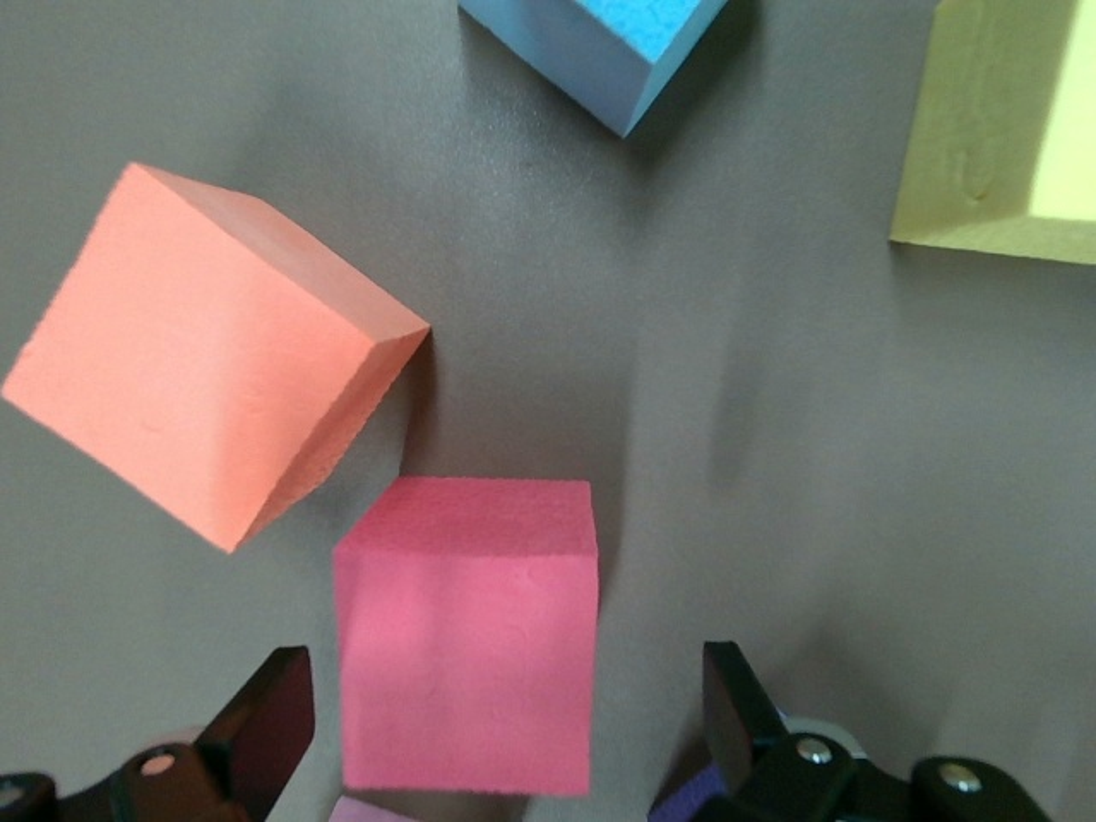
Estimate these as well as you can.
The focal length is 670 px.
Can you tell me if the blue block seen at <610, 52> is right or left of the orange block seen at <211, 351> in this shot?
[a] left
[b] right
b
If the red block seen at <466, 577> stays put, which way does the yellow block seen at <999, 178> go to reach it, right or left?
[a] left
[b] right
a
Image question: is the red block seen at <466, 577> up or down from the orange block seen at <211, 351>?
[a] up
[b] down
b
